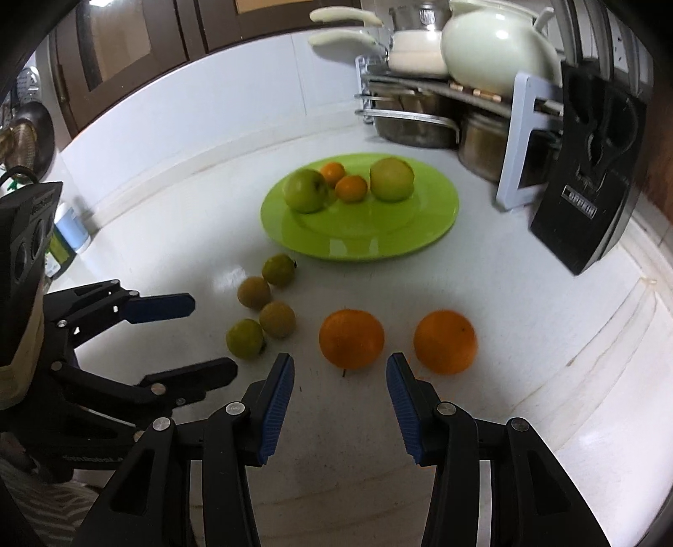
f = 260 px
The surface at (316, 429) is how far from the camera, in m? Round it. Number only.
0.14
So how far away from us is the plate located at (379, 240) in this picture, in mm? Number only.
228
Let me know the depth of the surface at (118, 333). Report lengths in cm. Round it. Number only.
21
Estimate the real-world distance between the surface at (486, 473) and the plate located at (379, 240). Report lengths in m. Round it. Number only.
0.20
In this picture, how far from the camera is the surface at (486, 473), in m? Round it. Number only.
0.11
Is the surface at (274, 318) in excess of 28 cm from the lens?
No.
